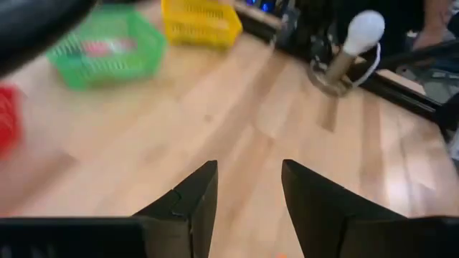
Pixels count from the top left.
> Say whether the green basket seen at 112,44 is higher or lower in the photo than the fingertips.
In the photo, the green basket seen at 112,44 appears higher than the fingertips.
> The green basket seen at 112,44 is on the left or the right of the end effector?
Easy: left.
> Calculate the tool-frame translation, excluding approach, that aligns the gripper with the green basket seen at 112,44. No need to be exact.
You'd move 21 centimeters to the left and 6 centimeters up.
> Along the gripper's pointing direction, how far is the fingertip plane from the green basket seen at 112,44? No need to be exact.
Roughly 31 centimeters.
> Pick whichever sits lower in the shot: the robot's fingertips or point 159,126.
In the shot, the robot's fingertips appear lower than point 159,126.
